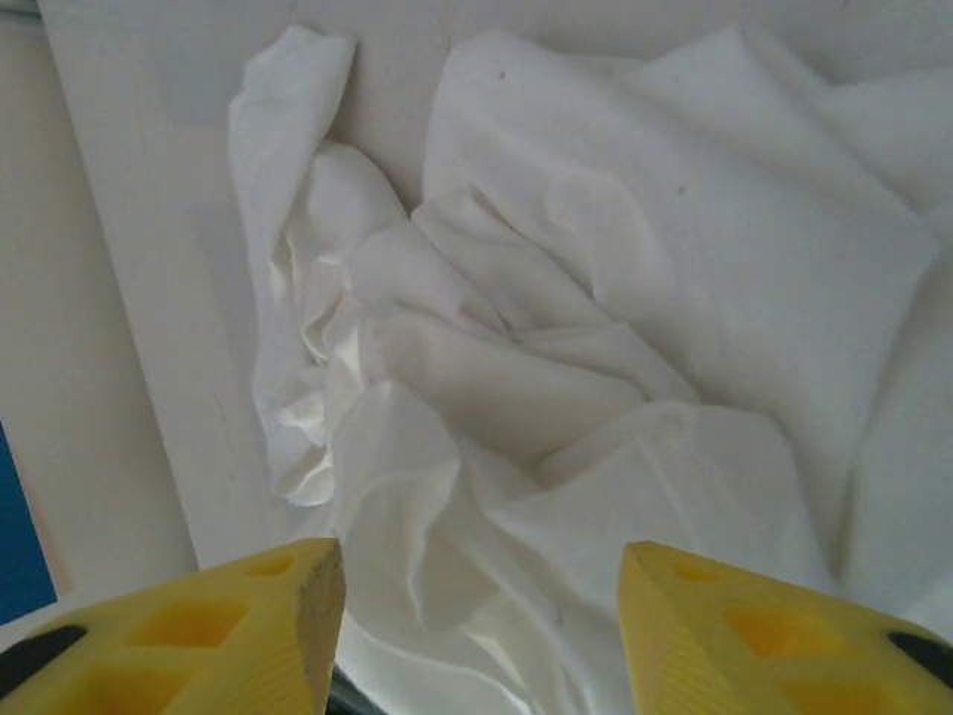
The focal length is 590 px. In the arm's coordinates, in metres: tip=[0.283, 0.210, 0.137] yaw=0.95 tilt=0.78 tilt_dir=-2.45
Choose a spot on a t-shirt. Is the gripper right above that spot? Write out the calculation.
T-shirt: pixel (596, 343)
Spot straight below the gripper: (660, 451)
Error right in the picture ≈ -0.036 m
Error up in the picture ≈ 0.014 m
Picture right, in the arm's axes = (cos(yaw), sin(yaw)) = (cos(0.95), sin(0.95)) = (0.582, 0.813)
Picture up, in the arm's axes = (-sin(yaw), cos(yaw)) = (-0.813, 0.582)
Move = error right · picture right + error up · picture up = -0.036 · (0.582, 0.813) + 0.014 · (-0.813, 0.582) = (-0.032, -0.021) m
Target = tip + move = (0.283, 0.210) + (-0.032, -0.021) = (0.251, 0.189) m
Length of the move = √((-0.032)² + (-0.021)²) = 0.038 m
Lined up (within 0.02 m)? 0.038 ≥ 0.02, so no
